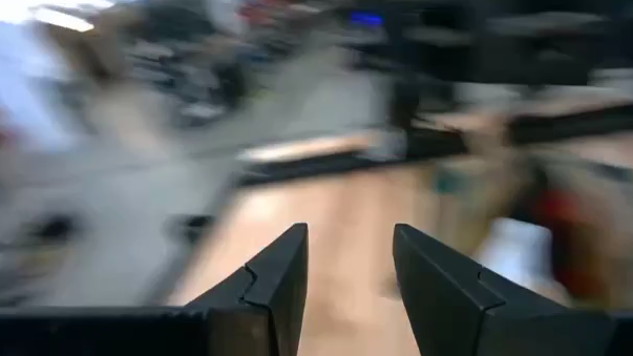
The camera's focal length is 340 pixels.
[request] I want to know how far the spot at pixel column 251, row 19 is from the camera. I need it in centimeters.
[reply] 445.8
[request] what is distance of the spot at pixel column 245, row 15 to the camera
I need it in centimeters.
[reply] 440.8
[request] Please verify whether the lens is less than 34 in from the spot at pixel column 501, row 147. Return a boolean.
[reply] True
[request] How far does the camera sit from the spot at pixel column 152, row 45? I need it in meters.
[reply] 3.992
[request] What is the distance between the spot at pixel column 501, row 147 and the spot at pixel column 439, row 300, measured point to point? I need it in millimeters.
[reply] 580
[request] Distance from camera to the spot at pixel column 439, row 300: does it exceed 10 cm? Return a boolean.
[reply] False
